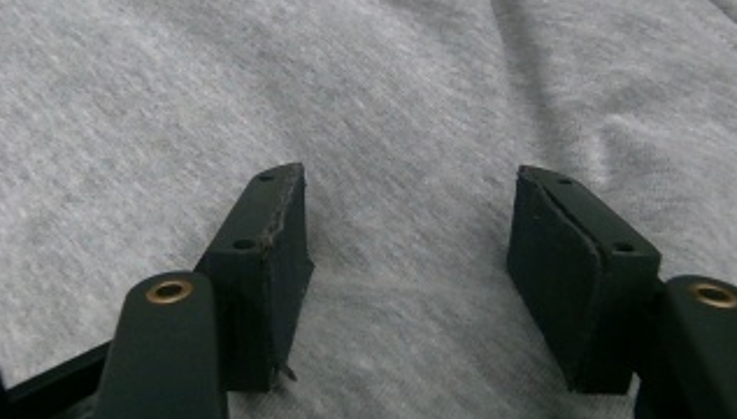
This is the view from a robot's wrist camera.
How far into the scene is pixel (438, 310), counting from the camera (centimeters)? roughly 9.3 cm
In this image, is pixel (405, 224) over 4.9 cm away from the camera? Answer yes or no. yes
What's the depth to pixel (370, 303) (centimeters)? roughly 9.3 cm
